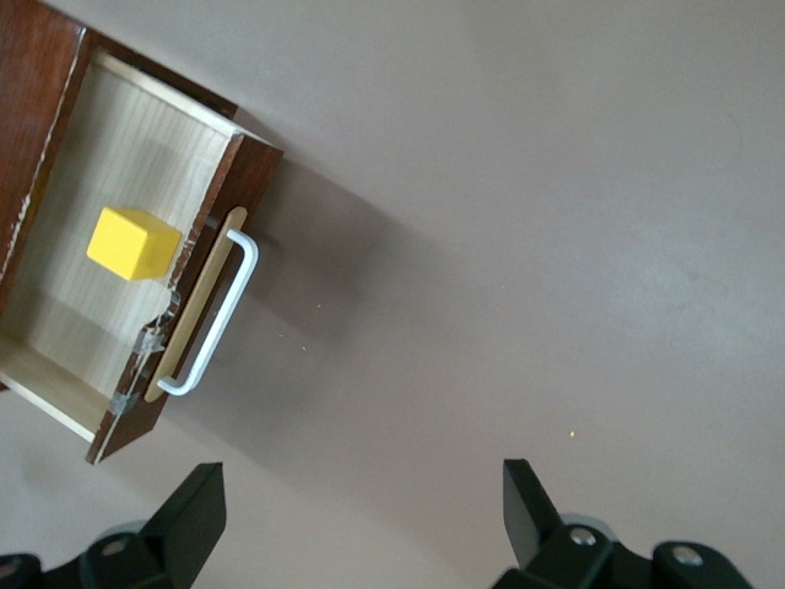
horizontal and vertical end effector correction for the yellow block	left 21.6 cm, up 7.8 cm
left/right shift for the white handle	left 20.0 cm
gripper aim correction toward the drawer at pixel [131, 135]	left 23.9 cm, up 17.9 cm
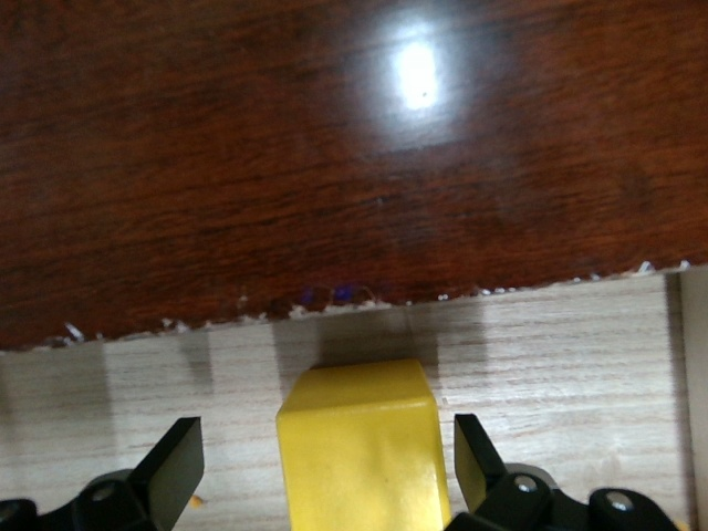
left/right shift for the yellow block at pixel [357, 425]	right 1.1 cm
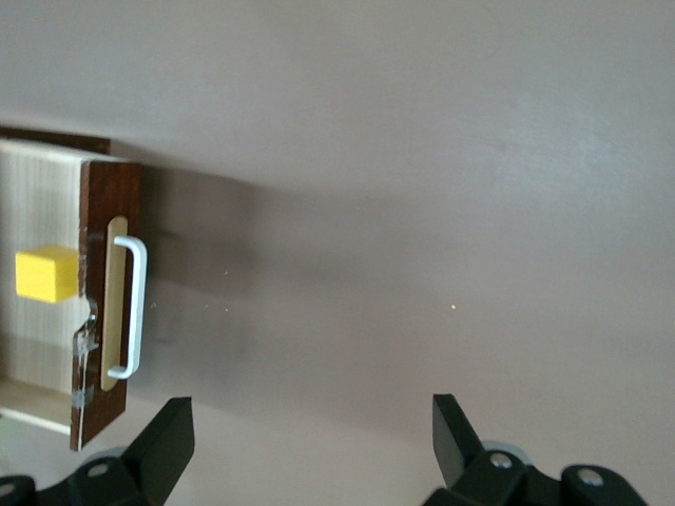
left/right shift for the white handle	left 20.6 cm
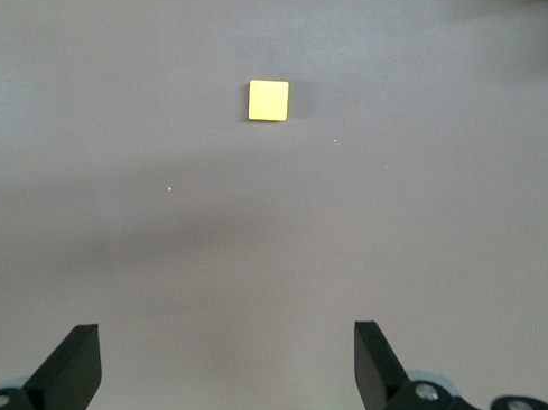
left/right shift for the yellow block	right 3.0 cm
